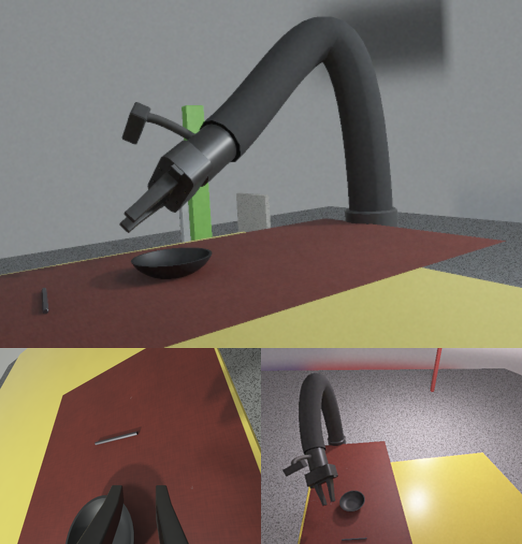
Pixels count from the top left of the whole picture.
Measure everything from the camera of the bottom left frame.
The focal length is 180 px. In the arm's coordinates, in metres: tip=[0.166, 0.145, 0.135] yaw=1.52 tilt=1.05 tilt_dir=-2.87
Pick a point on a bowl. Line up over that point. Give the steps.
Bowl: pixel (120, 536)
Spot straight below the gripper: (169, 506)
Gap right in the image ≈ -0.053 m
Gap up in the image ≈ -0.025 m
Image right, in the arm's axes = (cos(yaw), sin(yaw)) = (cos(1.52), sin(1.52)) = (0.051, 0.999)
Image up, in the arm's axes = (-sin(yaw), cos(yaw)) = (-0.999, 0.051)
Move = gap right * image right + gap up * image up = -0.053 * (0.051, 0.999) + (-0.025) * (-0.999, 0.051) = (0.022, -0.054) m
Target = tip + move = (0.166, 0.145) + (0.022, -0.054) = (0.188, 0.091) m
Distance to move = sqrt(0.022^2 + (-0.054)^2) = 0.058 m
Lined up before the move (within 0.02 m)? 0.058 >= 0.02, so no
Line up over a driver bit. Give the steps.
Driver bit: pixel (116, 438)
Spot straight below the gripper: (169, 506)
Gap right in the image ≈ -0.073 m
Gap up in the image ≈ 0.097 m
Image right, in the arm's axes = (cos(yaw), sin(yaw)) = (cos(1.52), sin(1.52)) = (0.051, 0.999)
Image up, in the arm's axes = (-sin(yaw), cos(yaw)) = (-0.999, 0.051)
Move = gap right * image right + gap up * image up = -0.073 * (0.051, 0.999) + 0.097 * (-0.999, 0.051) = (-0.101, -0.068) m
Target = tip + move = (0.166, 0.145) + (-0.101, -0.068) = (0.065, 0.077) m
Distance to move = sqrt((-0.101)^2 + (-0.068)^2) = 0.122 m
Lined up before the move (within 0.02 m)? 0.122 >= 0.02, so no
